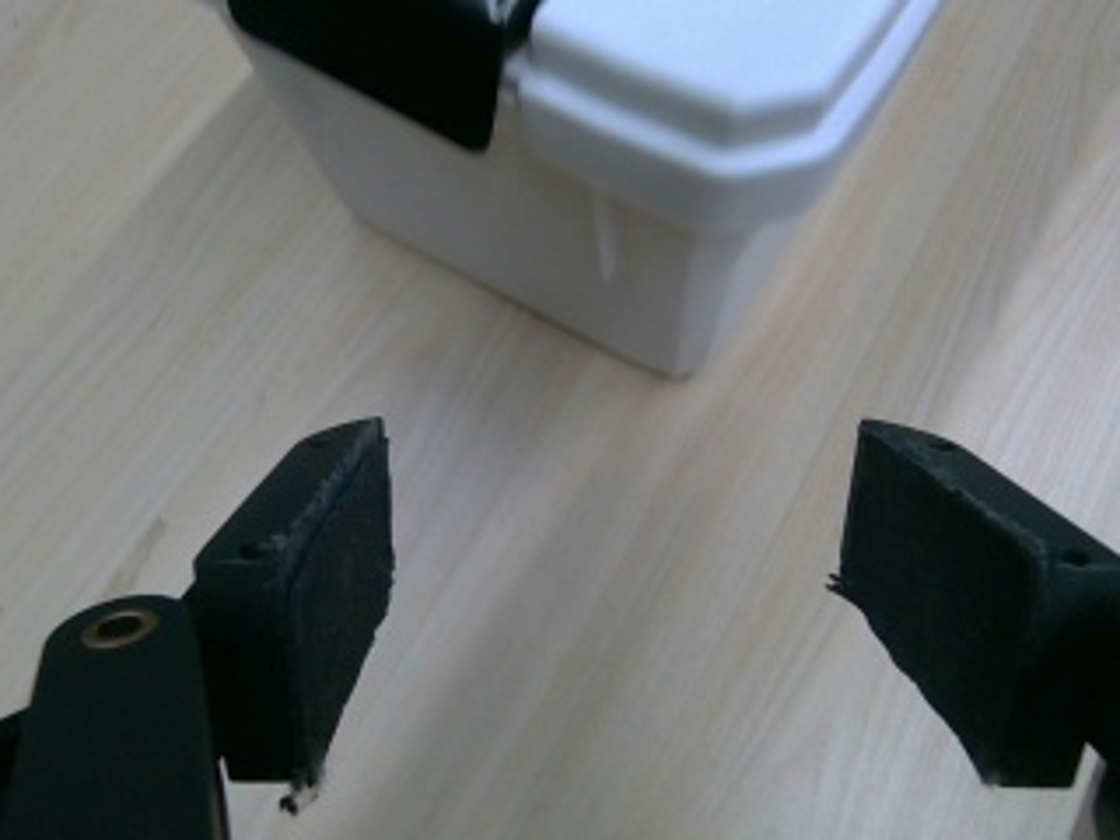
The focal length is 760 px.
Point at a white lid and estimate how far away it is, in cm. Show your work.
Pixel: (698, 99)
Opposite edges: (523, 113), (869, 113)
Size in the image = 869 - 523 = 346 px
Physical size ~ 6.3 cm
Depth = focal length * physical size / size in the image = 760 * 6.3 / 346 = 13.8 cm
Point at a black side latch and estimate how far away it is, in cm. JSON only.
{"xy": [414, 50], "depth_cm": 14.4}
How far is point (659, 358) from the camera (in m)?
0.247
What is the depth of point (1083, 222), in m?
0.266
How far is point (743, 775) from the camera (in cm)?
22.1
